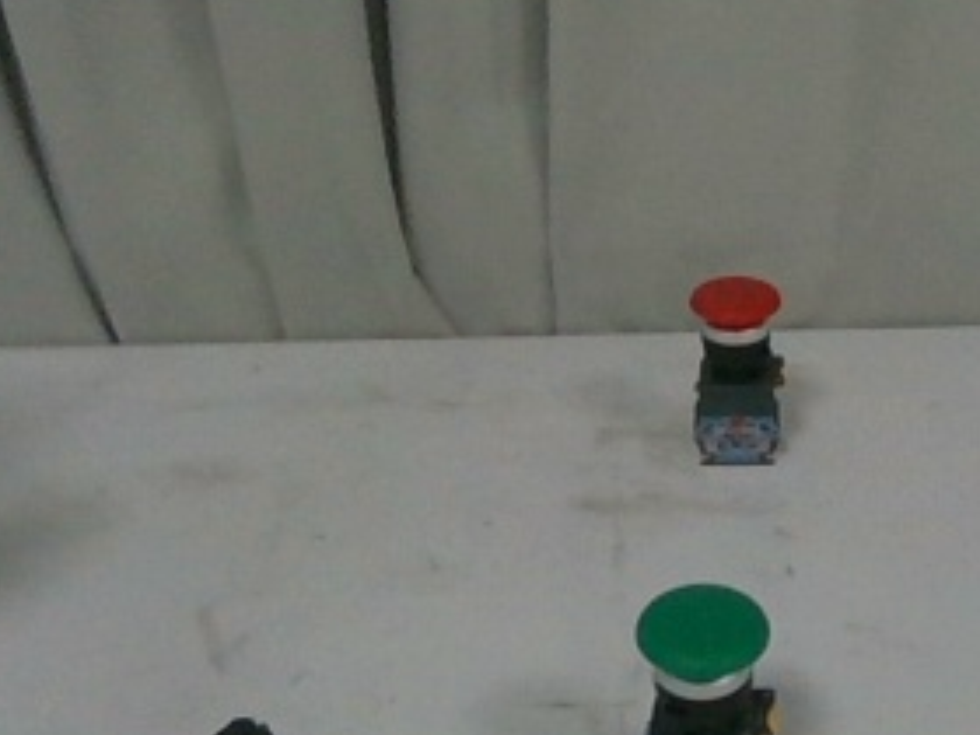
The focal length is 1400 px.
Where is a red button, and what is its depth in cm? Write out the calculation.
Pixel: (729, 306)
Endpoints: (691, 304), (778, 304)
Apparent size = 778 − 691 = 87 px
Real size ≈ 3.6 cm
Distance = focal length × real size ÷ apparent size = 1400 × 3.6 ÷ 87 = 57.9 cm
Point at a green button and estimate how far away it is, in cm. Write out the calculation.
Pixel: (698, 631)
Endpoints: (638, 635), (768, 635)
Apparent size = 768 − 638 = 130 px
Real size ≈ 3.7 cm
Distance = focal length × real size ÷ apparent size = 1400 × 3.7 ÷ 130 = 39.8 cm
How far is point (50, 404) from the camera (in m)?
0.666
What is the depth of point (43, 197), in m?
0.657
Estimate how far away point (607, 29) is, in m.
0.590
